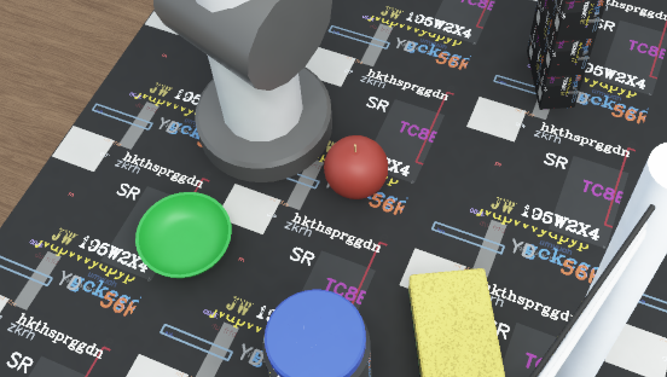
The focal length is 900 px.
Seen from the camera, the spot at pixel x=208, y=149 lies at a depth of ninety-two centimetres.
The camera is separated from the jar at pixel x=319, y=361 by seventy centimetres.
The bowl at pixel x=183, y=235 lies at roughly ninety-one centimetres from the camera.
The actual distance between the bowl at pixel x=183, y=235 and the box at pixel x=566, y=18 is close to forty-three centimetres.
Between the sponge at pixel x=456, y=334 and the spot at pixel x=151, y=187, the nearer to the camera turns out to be the sponge at pixel x=456, y=334.
